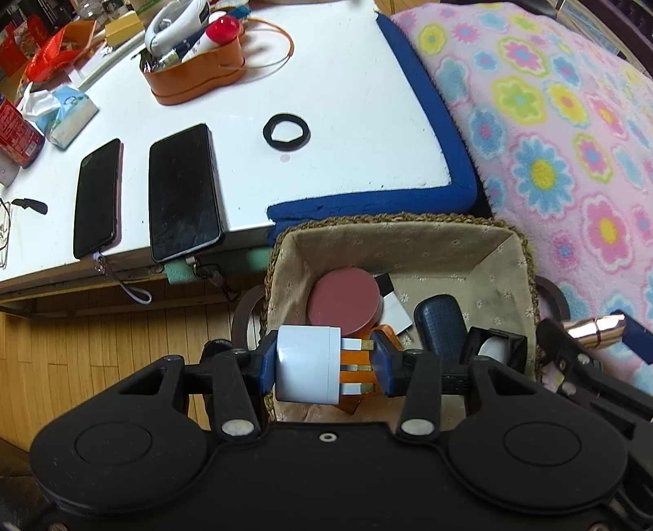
| the dark blue case at (439, 325) depth estimate (centimetres) | 28.2 |
| the basket at (408, 223) depth from viewpoint (centimetres) | 24.8 |
| viewer distance to the white plug at (307, 364) (centimetres) | 12.2 |
| the white plug at (307, 364)–the basket at (408, 223) distance (centimetres) | 16.6 |
| the round maroon lid at (345, 301)–the dark blue case at (439, 325) distance (centimetres) | 9.7 |
| sensor-to-round maroon lid at (345, 301) distance (centimetres) | 29.2 |
